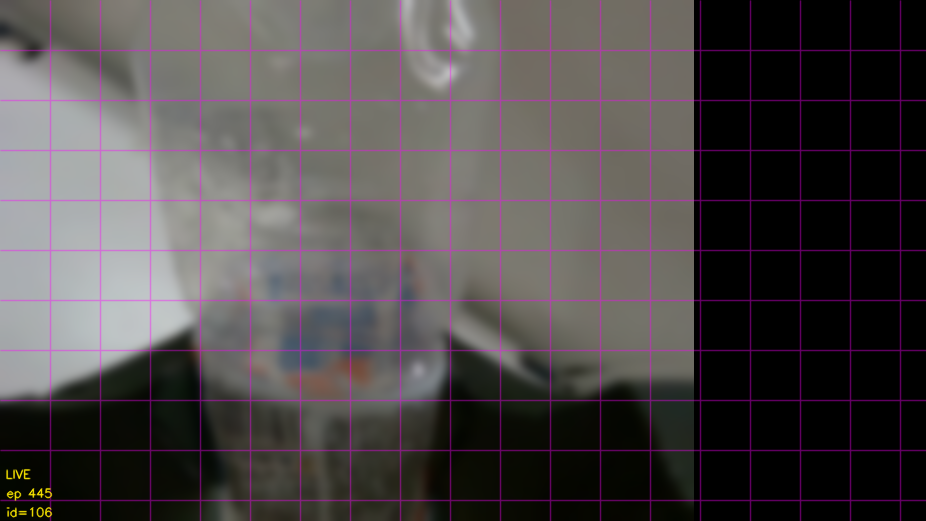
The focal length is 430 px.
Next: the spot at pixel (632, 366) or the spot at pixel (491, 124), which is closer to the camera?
spot at pixel (491, 124)
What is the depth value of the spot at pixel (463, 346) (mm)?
101
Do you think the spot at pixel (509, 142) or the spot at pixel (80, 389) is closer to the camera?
spot at pixel (80, 389)
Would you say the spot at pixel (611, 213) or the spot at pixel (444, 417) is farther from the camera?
spot at pixel (611, 213)
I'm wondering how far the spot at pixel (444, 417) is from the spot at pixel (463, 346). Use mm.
22
